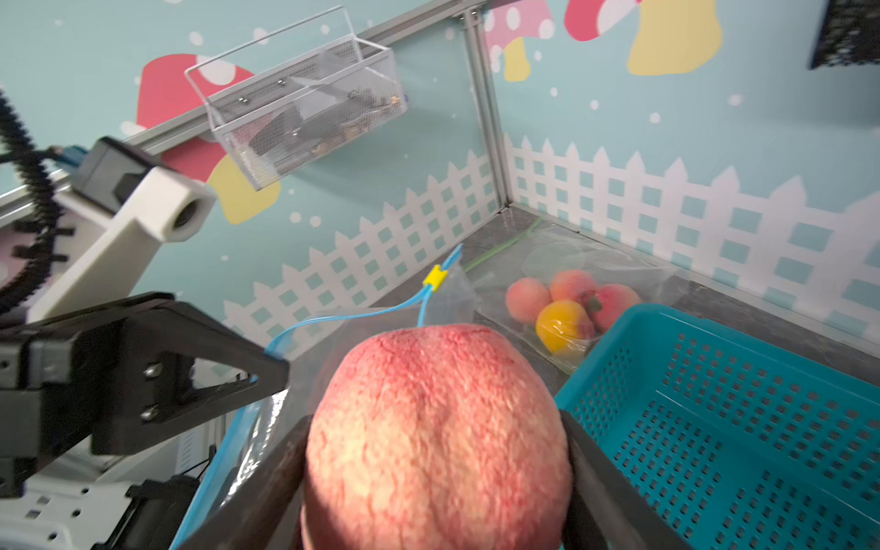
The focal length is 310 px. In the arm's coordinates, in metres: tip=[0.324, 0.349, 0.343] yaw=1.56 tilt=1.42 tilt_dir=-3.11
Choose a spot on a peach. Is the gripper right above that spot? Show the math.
Peach: pixel (436, 438)
Going straight down, the gripper lands at: (435, 441)
Offset right in the picture ~ 0.008 m
Offset up in the picture ~ -0.013 m
Picture right, in the arm's axes = (cos(yaw), sin(yaw)) = (cos(1.56), sin(1.56)) = (0.011, 1.000)
Picture up, in the arm's axes = (-sin(yaw), cos(yaw)) = (-1.000, 0.011)
Move = offset right * picture right + offset up * picture up = 0.008 * (0.011, 1.000) + (-0.013) * (-1.000, 0.011) = (0.013, 0.008) m
Target = tip + move = (0.324, 0.349) + (0.013, 0.008) = (0.337, 0.357) m
Length of the move = sqrt(0.013**2 + 0.008**2) = 0.015 m
Lined up (within 0.02 m)? 0.015 < 0.02, so yes
